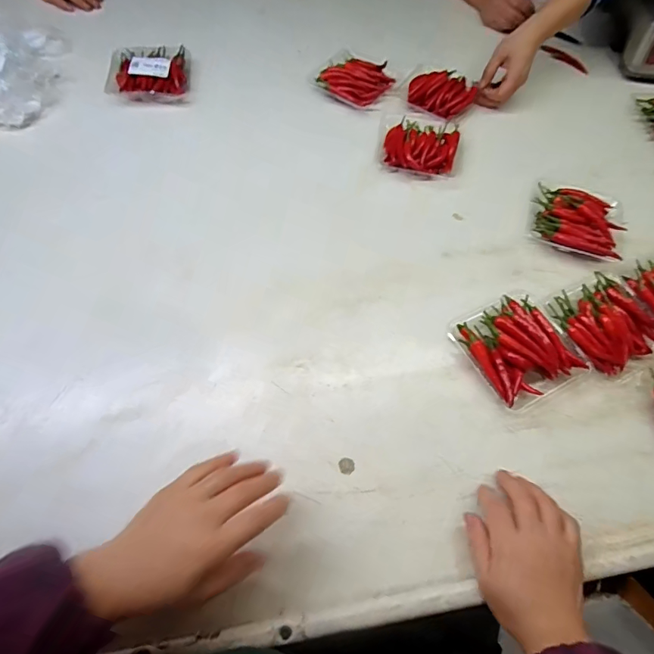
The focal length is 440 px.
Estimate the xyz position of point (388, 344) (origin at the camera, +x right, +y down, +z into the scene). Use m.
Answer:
(0.072, 0.021, 0.513)

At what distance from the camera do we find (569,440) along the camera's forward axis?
47.3 centimetres

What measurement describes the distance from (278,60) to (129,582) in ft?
2.719

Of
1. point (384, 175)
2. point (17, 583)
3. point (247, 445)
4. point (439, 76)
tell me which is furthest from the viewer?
point (439, 76)

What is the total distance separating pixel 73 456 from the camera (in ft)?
1.489

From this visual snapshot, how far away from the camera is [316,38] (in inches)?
33.41

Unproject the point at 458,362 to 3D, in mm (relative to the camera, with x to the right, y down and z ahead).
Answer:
(150, 40, 500)

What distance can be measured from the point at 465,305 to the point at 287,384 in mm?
242

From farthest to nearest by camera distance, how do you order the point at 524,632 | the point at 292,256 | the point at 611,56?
the point at 611,56 → the point at 292,256 → the point at 524,632

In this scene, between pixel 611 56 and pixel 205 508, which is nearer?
pixel 205 508

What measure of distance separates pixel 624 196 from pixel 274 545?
2.386 ft

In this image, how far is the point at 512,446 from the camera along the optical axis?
46.9cm

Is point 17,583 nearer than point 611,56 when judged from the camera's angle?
Yes

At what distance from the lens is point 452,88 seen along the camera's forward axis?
2.428 feet

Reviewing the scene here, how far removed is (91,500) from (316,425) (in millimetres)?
234

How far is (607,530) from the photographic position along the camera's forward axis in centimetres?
43.9

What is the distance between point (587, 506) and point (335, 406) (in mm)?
280

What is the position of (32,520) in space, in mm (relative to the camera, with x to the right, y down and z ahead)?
(-287, 189, 426)

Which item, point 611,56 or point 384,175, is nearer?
point 384,175

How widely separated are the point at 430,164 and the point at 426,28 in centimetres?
38.1

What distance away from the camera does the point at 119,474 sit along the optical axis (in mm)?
442

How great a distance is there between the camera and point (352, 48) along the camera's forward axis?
2.639 feet

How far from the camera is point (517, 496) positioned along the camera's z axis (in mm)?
404
